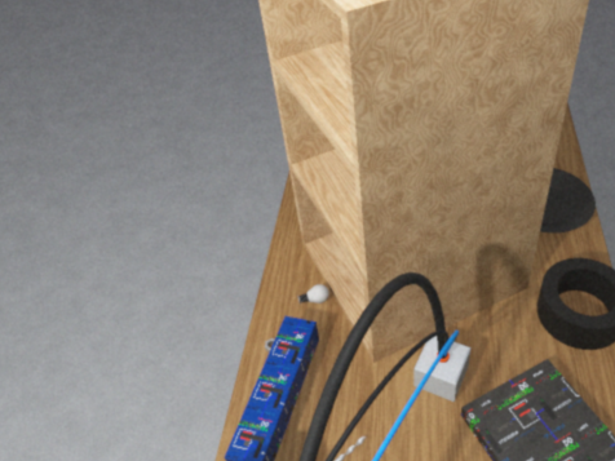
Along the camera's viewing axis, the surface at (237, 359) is 1.548 metres out.
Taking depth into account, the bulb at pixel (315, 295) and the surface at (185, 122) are 1.545 metres apart.
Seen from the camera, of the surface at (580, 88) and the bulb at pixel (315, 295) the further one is the surface at (580, 88).
